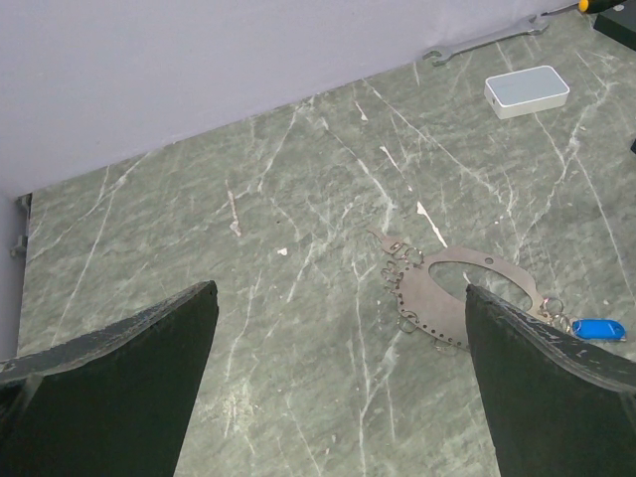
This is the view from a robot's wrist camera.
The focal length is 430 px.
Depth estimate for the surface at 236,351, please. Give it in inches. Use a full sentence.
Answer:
In camera coordinates, the surface at 236,351 has a depth of 18.4 inches.
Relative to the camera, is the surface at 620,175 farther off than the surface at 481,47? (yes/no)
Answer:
No
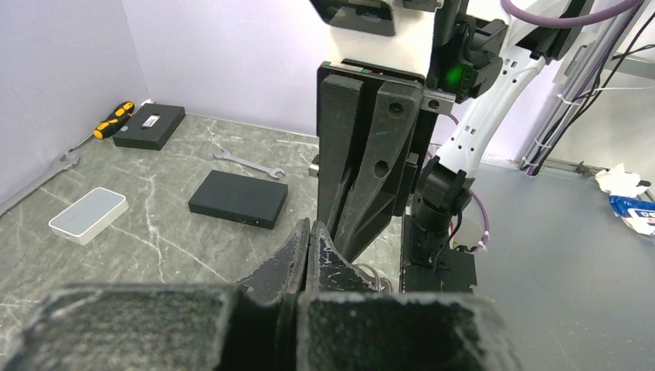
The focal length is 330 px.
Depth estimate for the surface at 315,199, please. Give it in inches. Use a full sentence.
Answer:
In camera coordinates, the surface at 315,199 has a depth of 26.4 inches.
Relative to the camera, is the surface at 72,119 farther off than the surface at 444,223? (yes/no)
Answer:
Yes
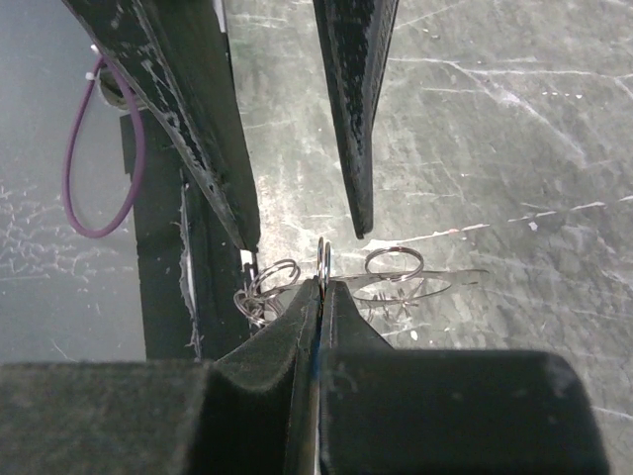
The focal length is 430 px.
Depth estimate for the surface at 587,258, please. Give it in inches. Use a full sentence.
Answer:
In camera coordinates, the surface at 587,258 has a depth of 13.9 inches.
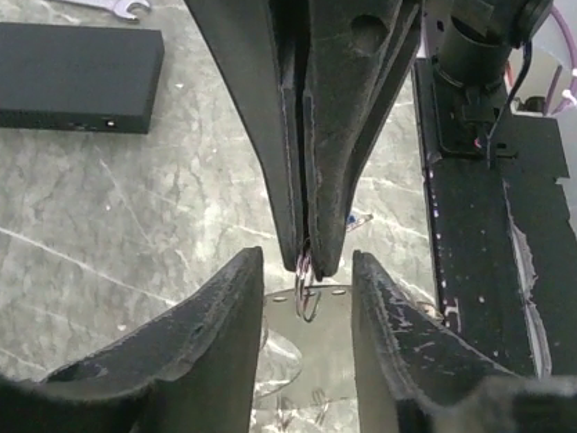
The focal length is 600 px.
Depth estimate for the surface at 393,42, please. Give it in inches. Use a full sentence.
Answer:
In camera coordinates, the surface at 393,42 has a depth of 5.1 inches.
